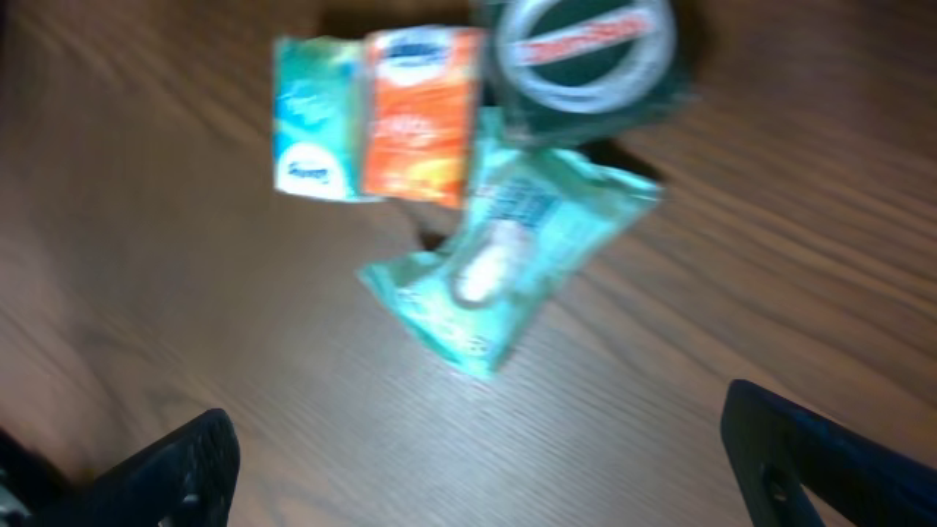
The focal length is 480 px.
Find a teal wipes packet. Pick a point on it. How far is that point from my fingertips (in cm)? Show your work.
Where the fingertips would meet: at (463, 435), depth ≈ 9.5 cm
Teal wipes packet: at (319, 82), depth ≈ 21.5 cm
Ahead = object depth - fingertip depth = 21.5 - 9.5 = 12.0 cm
Right of the fingertips ≈ -6.5 cm
Down from the fingertips ≈ -11.6 cm
Total distance = sqrt(ahead^2 + right^2 + down^2) = sqrt(12.0^2 + (-6.5)^2 + (-11.6)^2) = 17.9 cm
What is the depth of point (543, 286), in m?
0.208
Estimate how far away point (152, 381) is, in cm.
35.8
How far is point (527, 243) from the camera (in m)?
0.193
